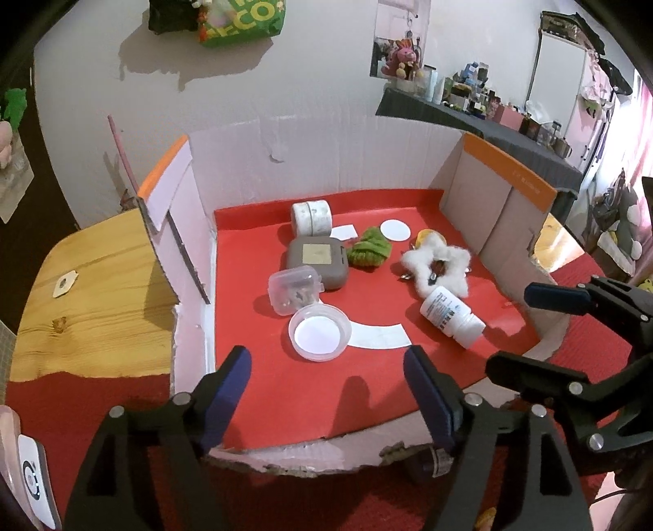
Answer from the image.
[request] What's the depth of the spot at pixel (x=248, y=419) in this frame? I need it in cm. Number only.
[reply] 12.8
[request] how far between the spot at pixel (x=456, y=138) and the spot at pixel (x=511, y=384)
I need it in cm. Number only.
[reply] 24.5
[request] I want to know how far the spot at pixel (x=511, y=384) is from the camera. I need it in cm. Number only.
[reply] 8.7
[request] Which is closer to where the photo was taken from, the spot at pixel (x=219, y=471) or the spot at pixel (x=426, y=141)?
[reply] spot at pixel (x=219, y=471)
